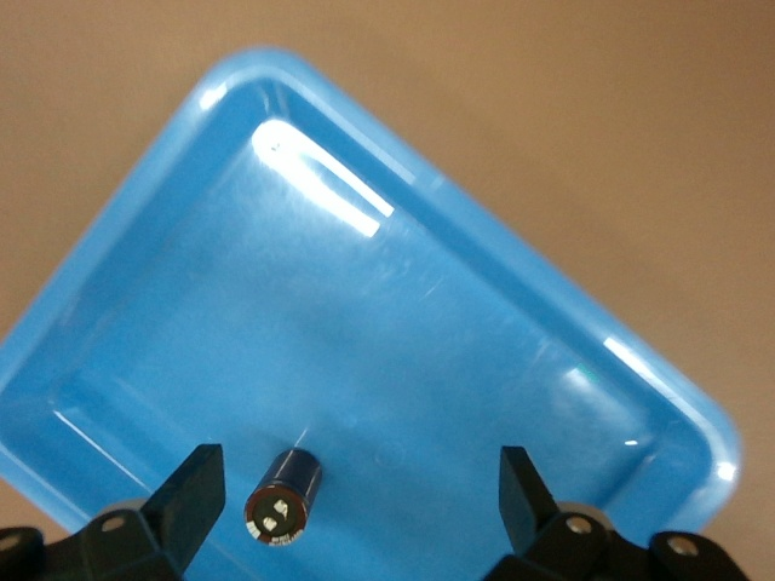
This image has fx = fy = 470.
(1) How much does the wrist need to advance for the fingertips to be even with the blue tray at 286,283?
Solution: Around 10.4 centimeters forward.
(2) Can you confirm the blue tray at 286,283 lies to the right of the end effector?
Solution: no
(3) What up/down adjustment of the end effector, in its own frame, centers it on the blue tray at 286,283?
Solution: It's 6.0 centimeters up.
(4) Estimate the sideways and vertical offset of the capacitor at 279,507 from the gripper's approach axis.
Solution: The gripper should go 4.3 centimeters left and 4.4 centimeters down.
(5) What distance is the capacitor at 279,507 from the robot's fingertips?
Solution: Looks like 8.2 centimeters.
